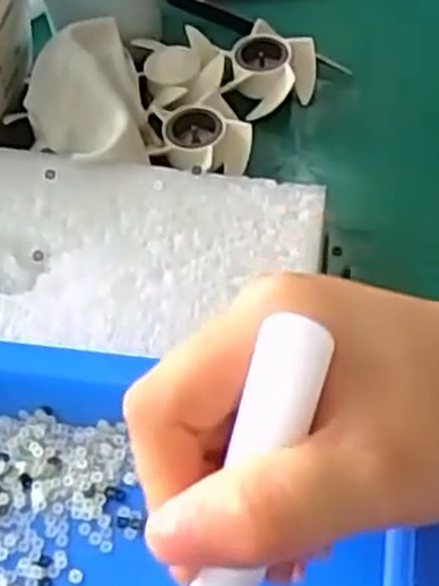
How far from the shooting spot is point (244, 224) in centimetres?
31.6

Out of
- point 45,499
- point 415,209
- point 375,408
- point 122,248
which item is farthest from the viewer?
point 415,209

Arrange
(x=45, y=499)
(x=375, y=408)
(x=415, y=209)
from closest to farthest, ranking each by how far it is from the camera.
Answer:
(x=375, y=408) → (x=45, y=499) → (x=415, y=209)

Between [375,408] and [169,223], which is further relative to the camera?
[169,223]

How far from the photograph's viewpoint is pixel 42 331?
0.981 ft

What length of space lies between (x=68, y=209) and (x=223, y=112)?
0.259ft

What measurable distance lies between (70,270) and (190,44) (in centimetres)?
12.9

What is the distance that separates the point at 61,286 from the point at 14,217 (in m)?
0.03

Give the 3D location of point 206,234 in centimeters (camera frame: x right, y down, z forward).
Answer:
(-0.5, -2.1, 31.5)

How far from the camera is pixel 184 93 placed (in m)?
0.37

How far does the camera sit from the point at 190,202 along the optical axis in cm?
32.2

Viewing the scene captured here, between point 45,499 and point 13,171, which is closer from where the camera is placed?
point 45,499

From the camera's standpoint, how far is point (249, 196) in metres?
0.32

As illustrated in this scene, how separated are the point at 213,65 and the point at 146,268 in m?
0.11

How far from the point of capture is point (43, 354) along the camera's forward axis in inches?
11.40

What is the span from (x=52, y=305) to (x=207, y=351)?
12.0 cm

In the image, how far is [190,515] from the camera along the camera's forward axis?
0.624 ft

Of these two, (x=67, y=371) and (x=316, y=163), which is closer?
(x=67, y=371)

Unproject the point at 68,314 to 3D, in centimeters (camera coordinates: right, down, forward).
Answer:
(-5.1, 0.7, 30.2)

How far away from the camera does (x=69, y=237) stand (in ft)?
1.05

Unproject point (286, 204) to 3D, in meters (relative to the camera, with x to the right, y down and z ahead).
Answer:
(0.024, -0.032, 0.319)

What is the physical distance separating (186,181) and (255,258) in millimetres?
42

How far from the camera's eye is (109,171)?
32.9 centimetres
